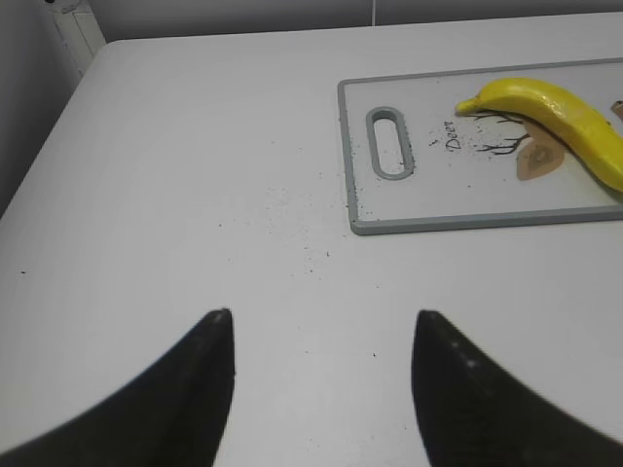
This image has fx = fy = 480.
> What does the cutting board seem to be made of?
Plastic, with a grey rim
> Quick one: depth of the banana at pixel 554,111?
46.5 centimetres
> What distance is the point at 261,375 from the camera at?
34.5 centimetres
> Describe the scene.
A white cutting board with a grey rim and a handle slot lies on a white table, with a yellow banana on it near the right edge of the view. The board also has a printed design in black and brown. Two blurry dark gripper fingers reach in from the bottom, and most of the table is empty.
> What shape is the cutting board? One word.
Rectangular
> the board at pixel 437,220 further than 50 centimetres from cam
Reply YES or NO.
NO
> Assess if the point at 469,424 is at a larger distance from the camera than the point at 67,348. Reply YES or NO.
NO
